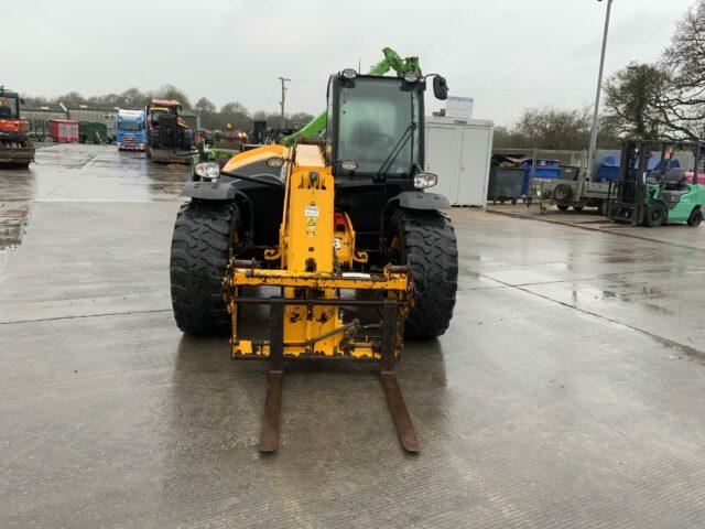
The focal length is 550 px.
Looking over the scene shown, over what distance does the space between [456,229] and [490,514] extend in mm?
10318

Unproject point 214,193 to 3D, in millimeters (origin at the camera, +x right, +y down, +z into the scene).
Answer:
(-1141, -587, 4570)

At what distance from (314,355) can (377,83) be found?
2.89 metres

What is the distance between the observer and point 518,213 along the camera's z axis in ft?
58.0

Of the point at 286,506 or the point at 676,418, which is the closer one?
the point at 286,506

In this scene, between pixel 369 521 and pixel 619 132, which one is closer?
pixel 369 521

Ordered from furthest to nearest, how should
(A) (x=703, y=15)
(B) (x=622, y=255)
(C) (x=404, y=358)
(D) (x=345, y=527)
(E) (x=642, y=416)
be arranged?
(A) (x=703, y=15), (B) (x=622, y=255), (C) (x=404, y=358), (E) (x=642, y=416), (D) (x=345, y=527)

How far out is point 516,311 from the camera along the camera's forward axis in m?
6.12

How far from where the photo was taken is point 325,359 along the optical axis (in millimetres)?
3850

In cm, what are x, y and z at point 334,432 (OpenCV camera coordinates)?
(-11, 101, 332)

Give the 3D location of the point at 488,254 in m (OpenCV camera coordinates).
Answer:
(2.40, -0.18, 9.77)

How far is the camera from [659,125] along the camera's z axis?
29281 millimetres

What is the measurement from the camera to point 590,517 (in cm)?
269

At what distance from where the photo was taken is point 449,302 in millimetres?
4594

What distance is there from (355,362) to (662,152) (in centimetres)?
1480

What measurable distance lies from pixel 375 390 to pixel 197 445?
130 cm

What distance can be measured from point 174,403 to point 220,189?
1.87 meters

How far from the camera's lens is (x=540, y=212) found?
18.1 metres

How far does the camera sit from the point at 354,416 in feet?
11.6

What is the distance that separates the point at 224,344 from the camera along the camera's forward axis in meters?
4.61

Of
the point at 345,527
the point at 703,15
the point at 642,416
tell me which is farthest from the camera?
the point at 703,15

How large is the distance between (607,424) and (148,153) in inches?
1353

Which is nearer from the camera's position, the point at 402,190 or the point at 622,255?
the point at 402,190
